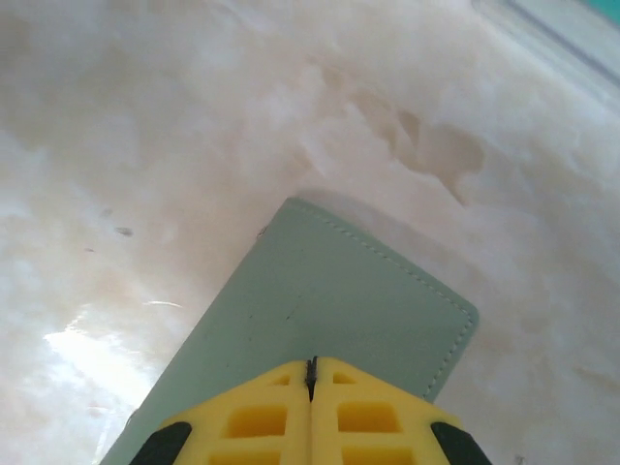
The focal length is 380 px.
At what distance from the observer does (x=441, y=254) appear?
152mm

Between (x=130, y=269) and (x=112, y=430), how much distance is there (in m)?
0.058

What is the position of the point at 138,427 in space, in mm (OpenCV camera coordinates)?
(-55, 61, 120)

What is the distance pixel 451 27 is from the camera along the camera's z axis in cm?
16.2

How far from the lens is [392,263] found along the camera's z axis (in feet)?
0.389

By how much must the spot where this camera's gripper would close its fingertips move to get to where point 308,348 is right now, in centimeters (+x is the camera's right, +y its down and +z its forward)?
(-0.1, -0.1, 2.3)

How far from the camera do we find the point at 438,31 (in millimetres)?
161

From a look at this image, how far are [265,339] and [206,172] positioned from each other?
70mm

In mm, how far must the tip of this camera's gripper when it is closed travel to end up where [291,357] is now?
24

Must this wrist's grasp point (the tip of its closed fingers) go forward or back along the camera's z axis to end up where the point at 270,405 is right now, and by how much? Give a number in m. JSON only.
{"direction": "back", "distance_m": 0.024}

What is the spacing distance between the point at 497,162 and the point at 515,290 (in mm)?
53

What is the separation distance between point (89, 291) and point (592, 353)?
0.654ft

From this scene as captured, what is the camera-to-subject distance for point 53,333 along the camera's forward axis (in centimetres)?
13.9

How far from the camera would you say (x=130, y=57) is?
15.0 cm

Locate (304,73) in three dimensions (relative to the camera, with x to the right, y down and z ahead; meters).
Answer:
(-0.002, -0.067, 0.155)

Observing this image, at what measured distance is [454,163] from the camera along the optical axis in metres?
0.156

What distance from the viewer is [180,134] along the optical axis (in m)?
0.149

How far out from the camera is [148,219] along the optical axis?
5.72 inches

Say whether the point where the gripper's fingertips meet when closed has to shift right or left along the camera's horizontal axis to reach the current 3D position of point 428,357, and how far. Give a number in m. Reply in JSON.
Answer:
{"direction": "right", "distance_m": 0.034}

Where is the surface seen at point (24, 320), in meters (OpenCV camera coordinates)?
(-0.105, 0.031, 0.138)

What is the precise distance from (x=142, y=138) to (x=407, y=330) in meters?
0.120

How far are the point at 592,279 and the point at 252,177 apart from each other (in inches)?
5.73
